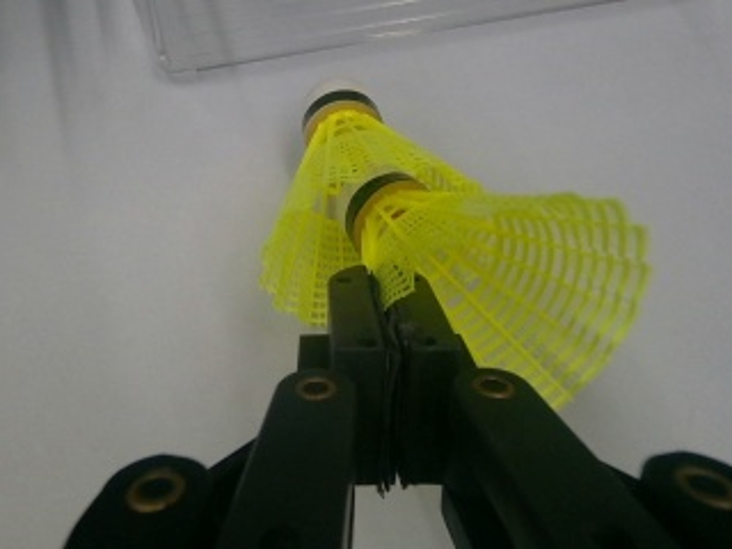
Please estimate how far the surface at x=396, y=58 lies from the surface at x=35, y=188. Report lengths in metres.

0.143 metres

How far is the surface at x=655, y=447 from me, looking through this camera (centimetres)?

15.3 centimetres

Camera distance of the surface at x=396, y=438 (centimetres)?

8.1 centimetres

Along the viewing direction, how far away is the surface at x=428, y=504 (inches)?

5.5 inches

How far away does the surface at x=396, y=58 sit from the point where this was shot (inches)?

7.9 inches

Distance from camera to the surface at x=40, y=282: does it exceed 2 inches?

yes

